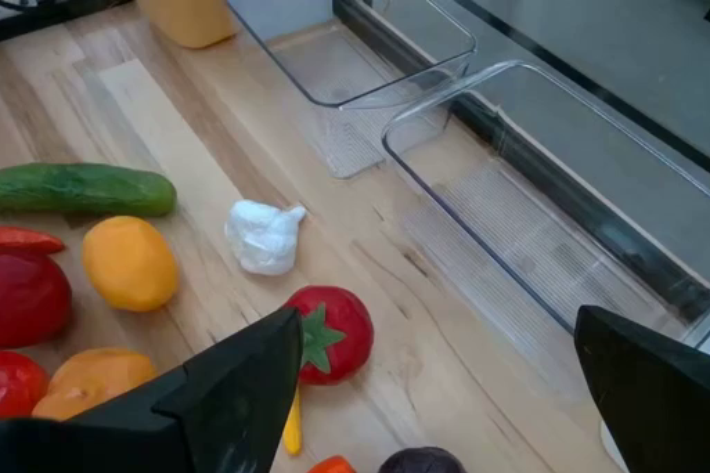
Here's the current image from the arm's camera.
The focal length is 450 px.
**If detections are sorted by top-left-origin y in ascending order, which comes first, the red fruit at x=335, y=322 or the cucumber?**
the cucumber

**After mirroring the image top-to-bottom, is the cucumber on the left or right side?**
left

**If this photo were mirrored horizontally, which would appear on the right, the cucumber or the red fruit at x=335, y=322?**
the cucumber

